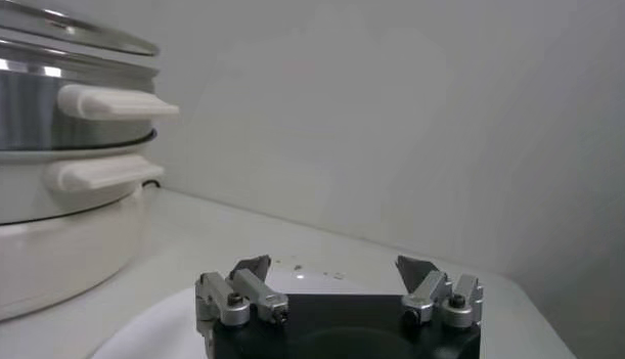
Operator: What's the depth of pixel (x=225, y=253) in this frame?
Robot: 460 millimeters
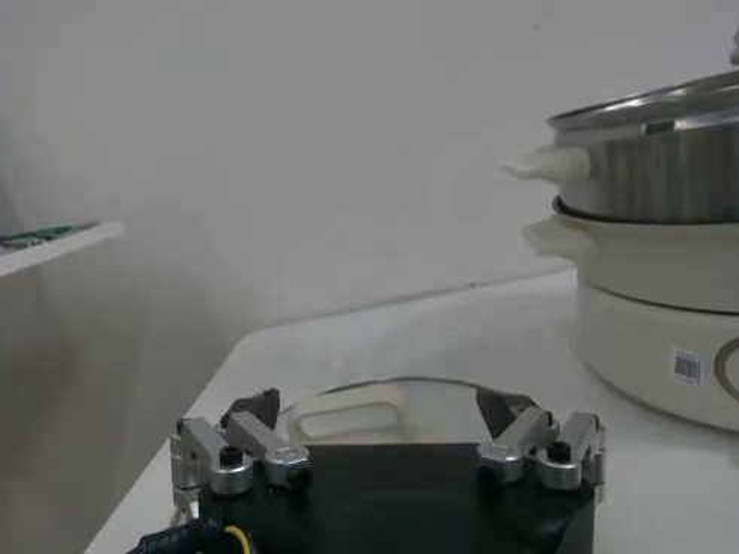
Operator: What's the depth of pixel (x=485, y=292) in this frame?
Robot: 690 millimeters
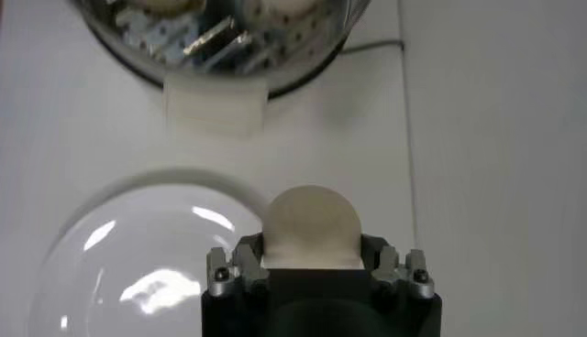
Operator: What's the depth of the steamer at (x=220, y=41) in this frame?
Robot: 310 millimeters
